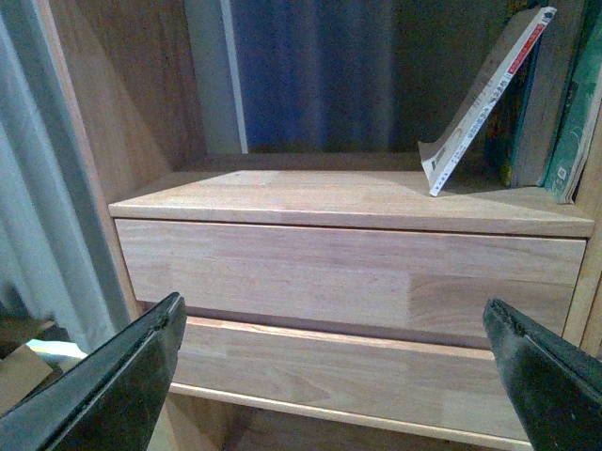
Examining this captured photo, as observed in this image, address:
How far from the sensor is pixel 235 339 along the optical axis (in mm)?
543

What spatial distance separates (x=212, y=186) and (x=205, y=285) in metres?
0.145

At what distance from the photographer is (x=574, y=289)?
39.0cm

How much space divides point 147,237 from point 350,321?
295mm

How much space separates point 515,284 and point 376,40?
1.610 feet

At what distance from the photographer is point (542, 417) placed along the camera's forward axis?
8.1 centimetres

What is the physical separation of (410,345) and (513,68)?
0.331 meters

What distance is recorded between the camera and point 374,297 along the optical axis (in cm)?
45.1

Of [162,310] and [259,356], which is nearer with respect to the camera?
[162,310]

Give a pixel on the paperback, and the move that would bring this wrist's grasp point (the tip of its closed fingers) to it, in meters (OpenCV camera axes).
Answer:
(485, 98), offset (0.190, -0.164, 0.299)

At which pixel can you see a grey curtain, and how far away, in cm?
(46, 217), 116.1 cm

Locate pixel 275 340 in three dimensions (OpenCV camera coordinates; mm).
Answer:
(-36, 154, 523)

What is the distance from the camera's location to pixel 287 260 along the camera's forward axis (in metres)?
0.462

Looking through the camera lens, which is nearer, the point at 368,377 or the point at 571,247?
the point at 571,247

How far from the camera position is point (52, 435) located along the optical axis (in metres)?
0.056

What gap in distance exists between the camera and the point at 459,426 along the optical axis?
501mm

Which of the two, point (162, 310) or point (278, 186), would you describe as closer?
point (162, 310)

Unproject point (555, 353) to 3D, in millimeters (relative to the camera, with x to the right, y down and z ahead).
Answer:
(53, 26, 77)

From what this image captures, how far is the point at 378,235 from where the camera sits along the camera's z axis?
0.417 m
